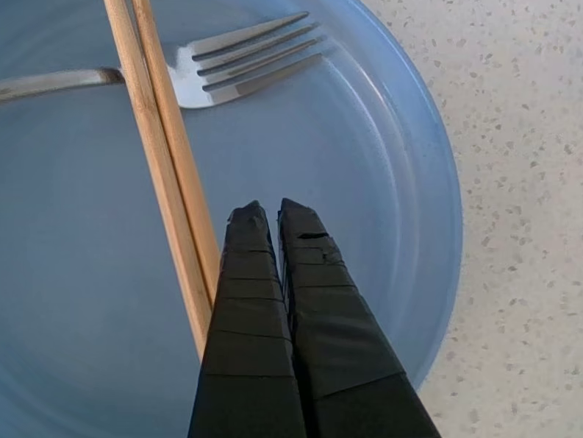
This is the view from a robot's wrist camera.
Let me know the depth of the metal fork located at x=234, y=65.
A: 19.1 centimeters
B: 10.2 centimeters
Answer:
A
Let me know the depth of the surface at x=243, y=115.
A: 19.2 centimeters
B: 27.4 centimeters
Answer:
A
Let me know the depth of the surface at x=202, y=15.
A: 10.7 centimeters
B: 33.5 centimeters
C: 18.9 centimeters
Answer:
C
